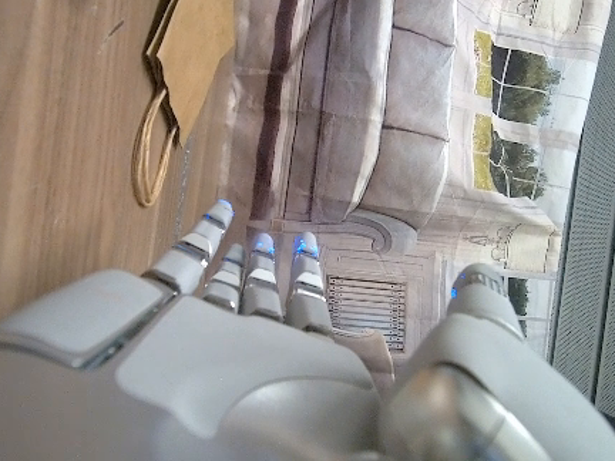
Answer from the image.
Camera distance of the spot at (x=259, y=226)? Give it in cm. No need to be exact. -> The depth is 61cm.
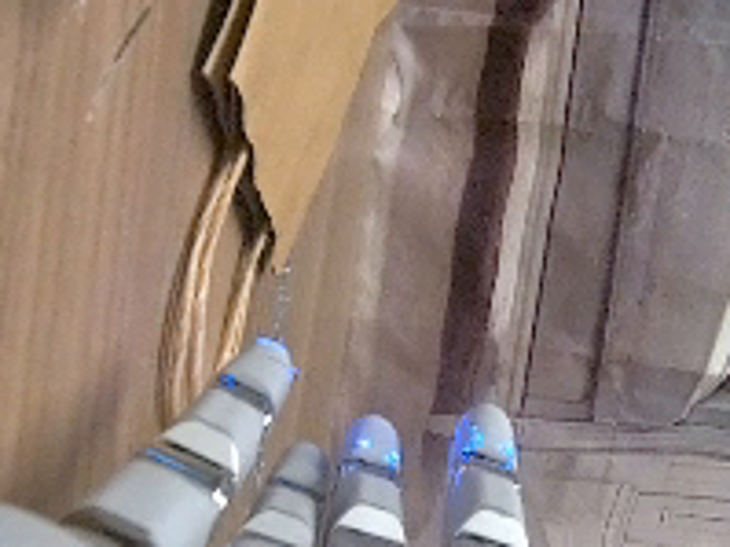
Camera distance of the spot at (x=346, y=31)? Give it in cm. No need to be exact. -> The depth is 34cm.
